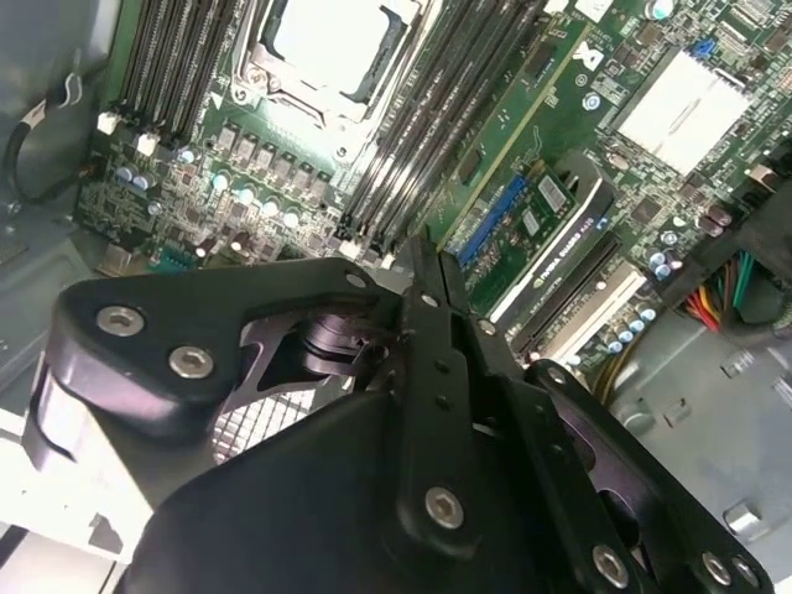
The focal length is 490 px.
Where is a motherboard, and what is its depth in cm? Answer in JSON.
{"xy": [384, 108], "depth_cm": 23.8}
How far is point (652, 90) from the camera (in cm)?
22.0
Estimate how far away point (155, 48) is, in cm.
23.1
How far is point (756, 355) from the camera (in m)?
0.227
